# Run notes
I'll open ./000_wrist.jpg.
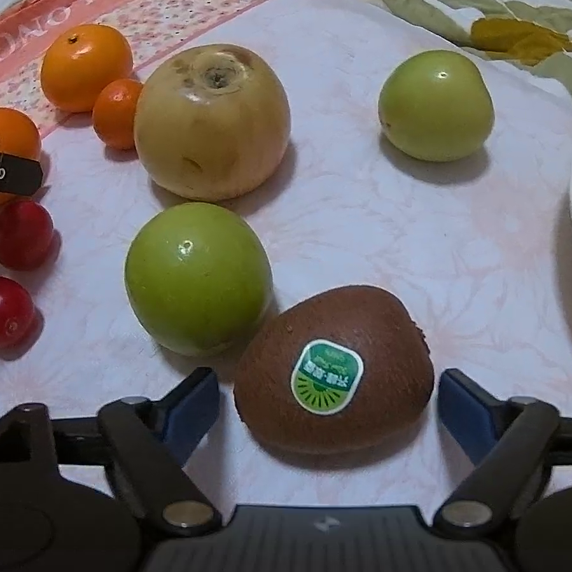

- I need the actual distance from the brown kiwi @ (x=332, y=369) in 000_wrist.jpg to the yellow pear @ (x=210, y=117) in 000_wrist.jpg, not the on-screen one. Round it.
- approximately 4 in
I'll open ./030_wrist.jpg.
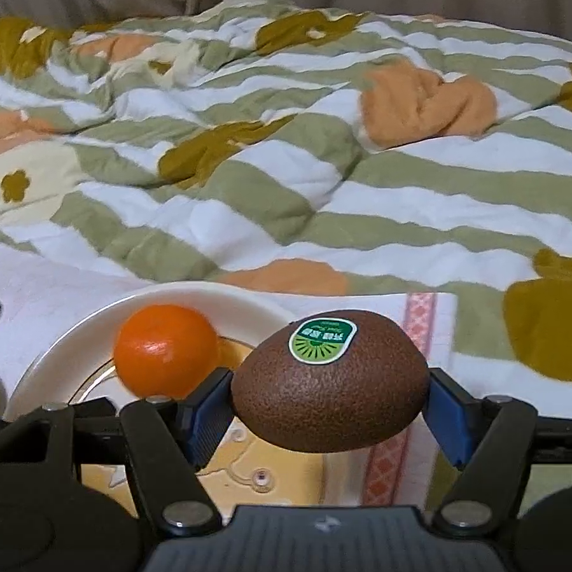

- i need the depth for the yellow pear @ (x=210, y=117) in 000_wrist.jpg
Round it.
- approximately 7 in
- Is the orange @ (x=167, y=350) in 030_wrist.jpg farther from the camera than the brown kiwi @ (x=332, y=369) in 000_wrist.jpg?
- yes
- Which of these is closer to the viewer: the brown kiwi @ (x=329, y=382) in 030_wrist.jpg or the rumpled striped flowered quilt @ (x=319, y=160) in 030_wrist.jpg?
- the brown kiwi
